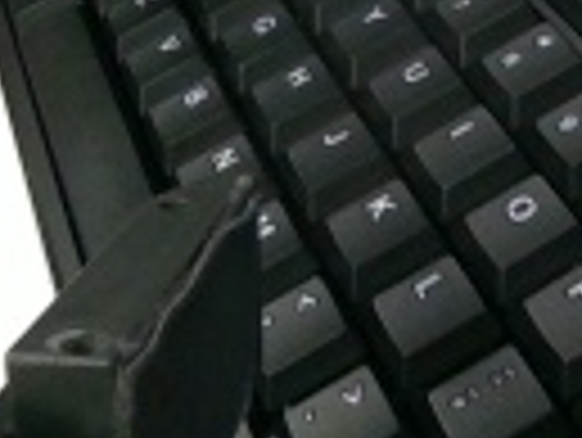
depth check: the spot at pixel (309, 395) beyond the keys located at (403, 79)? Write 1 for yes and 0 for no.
0
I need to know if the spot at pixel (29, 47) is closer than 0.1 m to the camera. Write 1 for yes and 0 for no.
0
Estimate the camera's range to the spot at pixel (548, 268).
0.146 m.
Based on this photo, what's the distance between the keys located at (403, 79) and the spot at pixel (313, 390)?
0.060 m.
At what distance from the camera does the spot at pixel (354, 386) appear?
0.145 m.
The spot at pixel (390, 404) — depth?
0.145 m.
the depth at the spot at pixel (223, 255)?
0.086 m.
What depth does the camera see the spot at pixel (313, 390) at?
0.151 m.
